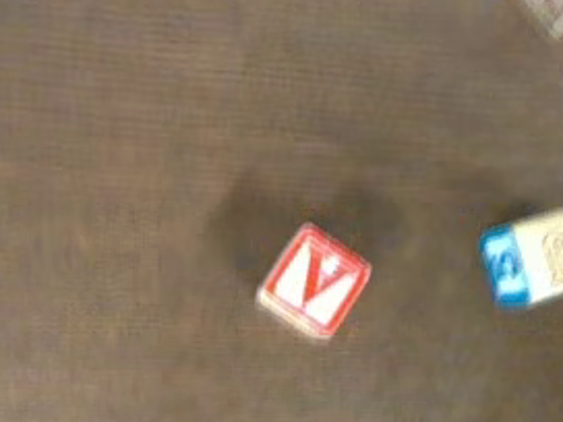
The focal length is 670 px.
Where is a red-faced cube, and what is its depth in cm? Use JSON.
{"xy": [315, 282], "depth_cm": 24.0}
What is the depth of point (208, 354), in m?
0.265
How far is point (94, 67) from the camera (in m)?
0.263
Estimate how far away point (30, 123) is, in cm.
25.9
